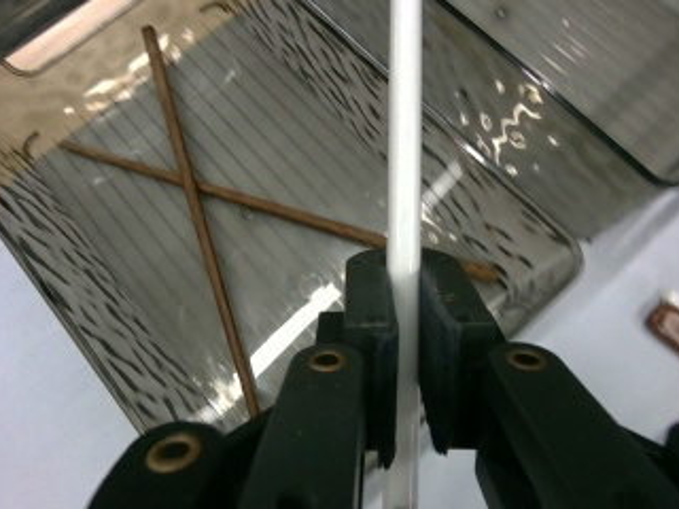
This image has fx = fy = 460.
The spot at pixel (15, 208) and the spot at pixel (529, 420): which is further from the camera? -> the spot at pixel (15, 208)
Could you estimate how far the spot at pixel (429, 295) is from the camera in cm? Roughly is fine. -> 9 centimeters
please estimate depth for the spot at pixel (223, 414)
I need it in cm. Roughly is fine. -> 22 centimeters
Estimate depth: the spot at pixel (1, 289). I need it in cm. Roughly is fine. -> 25 centimeters
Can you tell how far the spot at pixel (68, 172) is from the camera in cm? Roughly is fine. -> 27 centimeters
